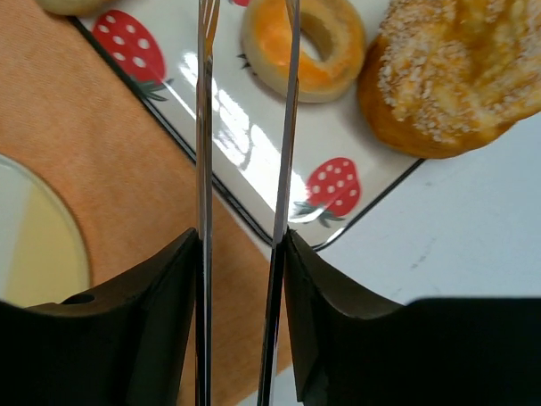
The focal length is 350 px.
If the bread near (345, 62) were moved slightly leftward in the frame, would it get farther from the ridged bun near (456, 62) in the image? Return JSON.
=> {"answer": "yes"}
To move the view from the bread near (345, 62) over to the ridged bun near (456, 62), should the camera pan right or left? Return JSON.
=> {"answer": "right"}
